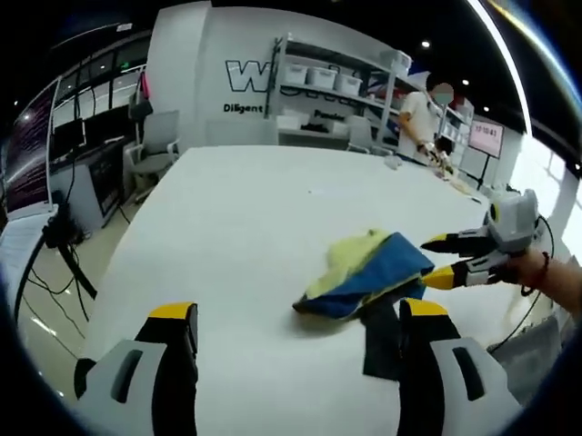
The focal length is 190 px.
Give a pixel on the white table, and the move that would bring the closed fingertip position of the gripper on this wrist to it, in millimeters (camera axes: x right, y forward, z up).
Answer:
(255,209), offset (-90, 322, 71)

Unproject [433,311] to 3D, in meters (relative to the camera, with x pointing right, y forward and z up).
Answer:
(0.079, 0.080, -0.053)

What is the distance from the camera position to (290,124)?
6.503 feet

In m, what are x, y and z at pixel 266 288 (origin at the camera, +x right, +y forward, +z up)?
(-0.042, 0.269, -0.103)

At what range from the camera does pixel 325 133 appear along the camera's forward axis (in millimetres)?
2065

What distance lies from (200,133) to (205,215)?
2.350 metres

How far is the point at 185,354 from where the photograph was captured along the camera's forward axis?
0.053 m

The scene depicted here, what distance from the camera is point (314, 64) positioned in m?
2.116

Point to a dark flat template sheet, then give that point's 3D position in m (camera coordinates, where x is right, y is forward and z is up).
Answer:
[380, 343], at (0.114, 0.200, -0.168)

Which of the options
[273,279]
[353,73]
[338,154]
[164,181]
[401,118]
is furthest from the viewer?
[353,73]

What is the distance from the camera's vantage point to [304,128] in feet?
7.049

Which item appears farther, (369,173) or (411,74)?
(411,74)

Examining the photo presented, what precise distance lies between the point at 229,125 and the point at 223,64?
5.696 ft

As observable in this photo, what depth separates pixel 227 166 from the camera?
26.70 inches

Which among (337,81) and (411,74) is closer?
(337,81)

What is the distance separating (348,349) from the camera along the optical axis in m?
0.197

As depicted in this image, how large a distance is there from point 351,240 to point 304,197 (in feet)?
0.702

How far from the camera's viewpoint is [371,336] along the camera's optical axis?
0.211 metres

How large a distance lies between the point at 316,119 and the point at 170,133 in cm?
202.3

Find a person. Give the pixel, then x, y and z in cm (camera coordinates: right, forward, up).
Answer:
[420,118], at (104.1, 119.9, 83.1)
